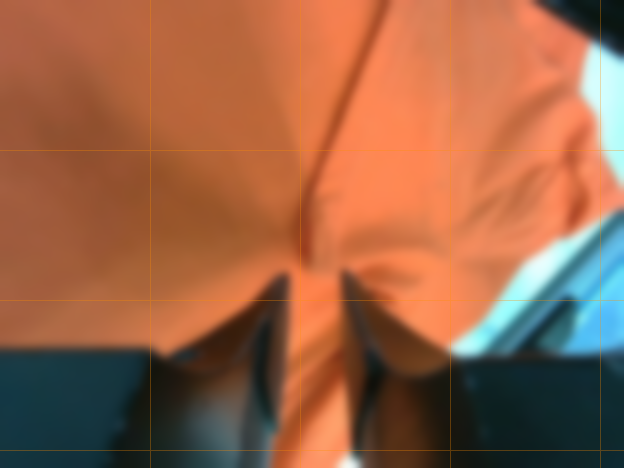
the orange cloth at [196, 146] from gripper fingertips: 66 mm
